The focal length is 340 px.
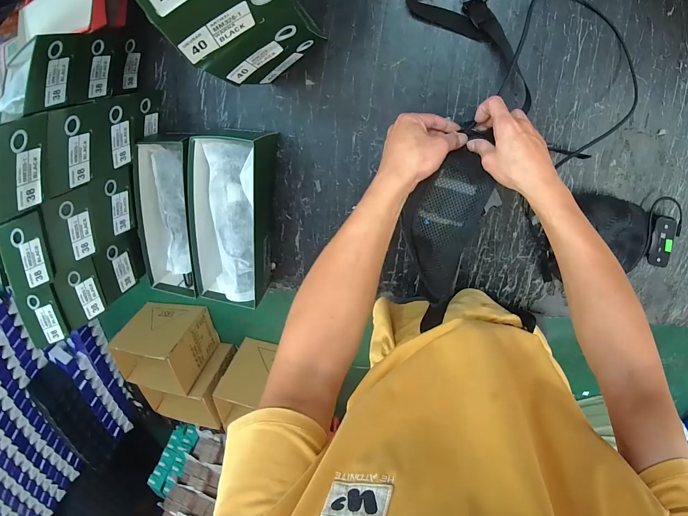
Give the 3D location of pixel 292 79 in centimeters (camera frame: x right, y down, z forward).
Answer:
(-9.6, -28.4, 48.6)

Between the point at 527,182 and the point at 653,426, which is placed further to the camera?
the point at 527,182

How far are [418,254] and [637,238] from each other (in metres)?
0.39

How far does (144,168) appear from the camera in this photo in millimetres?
532

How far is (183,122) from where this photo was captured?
0.55 meters

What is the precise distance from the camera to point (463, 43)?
0.41 meters

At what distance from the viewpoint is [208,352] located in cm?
179.8

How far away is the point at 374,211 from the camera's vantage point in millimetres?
346

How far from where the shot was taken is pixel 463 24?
1.291ft

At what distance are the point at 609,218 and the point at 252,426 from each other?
568 millimetres

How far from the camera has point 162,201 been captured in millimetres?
562

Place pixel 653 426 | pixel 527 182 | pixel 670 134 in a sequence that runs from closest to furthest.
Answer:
pixel 653 426, pixel 527 182, pixel 670 134

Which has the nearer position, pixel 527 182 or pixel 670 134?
pixel 527 182

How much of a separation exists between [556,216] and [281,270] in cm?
50.2

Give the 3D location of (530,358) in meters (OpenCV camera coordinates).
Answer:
(0.203, 0.111, 0.320)

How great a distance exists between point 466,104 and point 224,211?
42.0cm

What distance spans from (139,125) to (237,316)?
1.37 meters

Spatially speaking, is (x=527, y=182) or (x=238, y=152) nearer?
(x=527, y=182)

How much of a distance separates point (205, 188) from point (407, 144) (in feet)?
1.17

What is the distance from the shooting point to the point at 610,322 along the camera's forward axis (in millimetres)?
250

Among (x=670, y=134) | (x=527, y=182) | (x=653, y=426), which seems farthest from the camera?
(x=670, y=134)

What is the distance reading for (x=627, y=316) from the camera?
237mm

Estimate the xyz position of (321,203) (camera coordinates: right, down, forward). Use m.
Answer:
(-0.040, -0.093, 0.575)
